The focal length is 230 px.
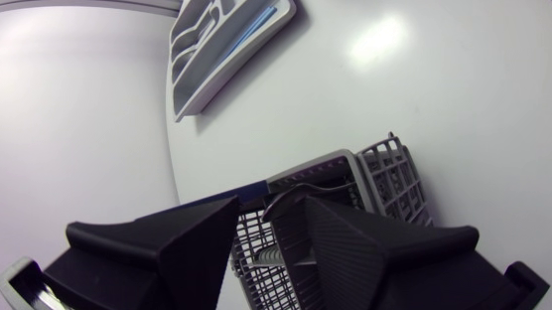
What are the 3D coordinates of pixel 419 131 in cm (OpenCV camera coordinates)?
(13.2, -2.0, 17.6)

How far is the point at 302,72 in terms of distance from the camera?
0.270 m

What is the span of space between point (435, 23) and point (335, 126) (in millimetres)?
159

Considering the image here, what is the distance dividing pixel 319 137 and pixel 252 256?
0.496ft

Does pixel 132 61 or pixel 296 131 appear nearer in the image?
pixel 296 131

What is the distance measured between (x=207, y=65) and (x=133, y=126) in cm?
41.3

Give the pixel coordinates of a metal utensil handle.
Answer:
[292, 195]

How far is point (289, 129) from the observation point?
294 mm

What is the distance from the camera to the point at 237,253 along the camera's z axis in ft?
0.632

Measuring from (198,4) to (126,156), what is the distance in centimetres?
49.4

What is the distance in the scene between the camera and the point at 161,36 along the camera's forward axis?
0.831 meters

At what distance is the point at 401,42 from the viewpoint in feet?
0.575

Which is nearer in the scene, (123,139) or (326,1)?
(326,1)

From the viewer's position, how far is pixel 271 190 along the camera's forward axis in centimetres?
15.0

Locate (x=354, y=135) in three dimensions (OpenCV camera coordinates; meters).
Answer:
(0.083, -0.020, 0.226)

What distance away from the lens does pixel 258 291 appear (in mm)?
191

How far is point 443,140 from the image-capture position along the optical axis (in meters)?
0.159

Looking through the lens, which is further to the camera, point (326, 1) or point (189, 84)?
point (189, 84)
